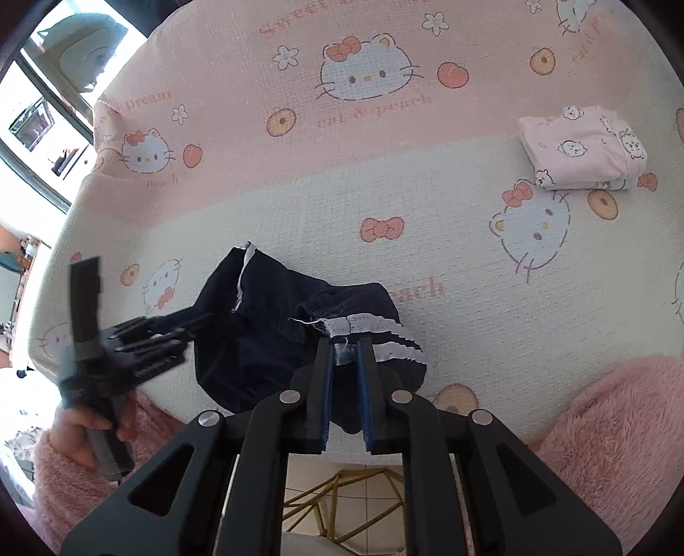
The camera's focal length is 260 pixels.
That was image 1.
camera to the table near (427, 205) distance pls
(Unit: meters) Approximately 0.297m.
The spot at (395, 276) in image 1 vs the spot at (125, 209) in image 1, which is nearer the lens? The spot at (395, 276) in image 1, I think.
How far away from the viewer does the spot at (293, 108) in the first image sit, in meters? About 0.422m from the camera.
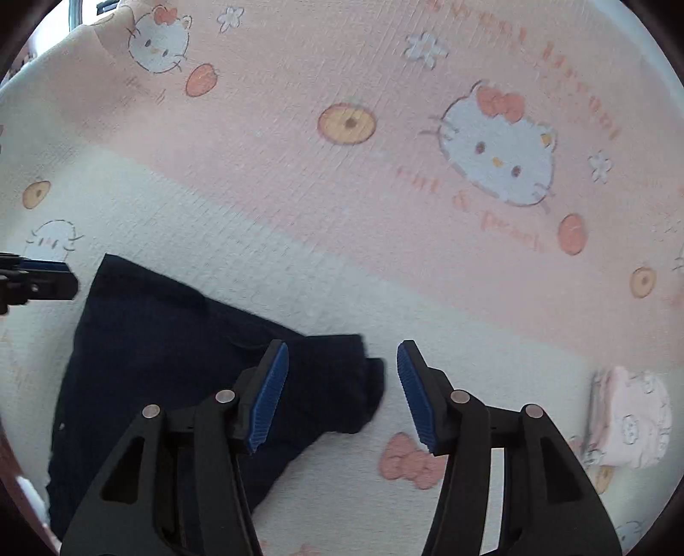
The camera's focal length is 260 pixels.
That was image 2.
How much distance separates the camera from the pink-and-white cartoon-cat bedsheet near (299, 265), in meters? That's 0.151m.
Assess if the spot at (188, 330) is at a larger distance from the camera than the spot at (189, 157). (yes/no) no
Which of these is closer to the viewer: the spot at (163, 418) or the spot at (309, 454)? That would be the spot at (163, 418).
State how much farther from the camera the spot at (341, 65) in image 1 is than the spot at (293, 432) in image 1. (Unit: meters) It's 0.297m farther away.
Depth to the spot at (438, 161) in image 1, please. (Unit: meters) Around 0.321m.
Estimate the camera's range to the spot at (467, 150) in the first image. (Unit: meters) About 0.312m from the camera.
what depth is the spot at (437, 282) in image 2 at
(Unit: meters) Estimated at 0.188m.
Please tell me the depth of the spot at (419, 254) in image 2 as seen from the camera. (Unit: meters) Around 0.191m.
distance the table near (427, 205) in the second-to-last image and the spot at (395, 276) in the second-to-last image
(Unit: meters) That's roughly 0.101m.
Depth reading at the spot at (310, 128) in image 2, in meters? I'd estimate 0.206m.
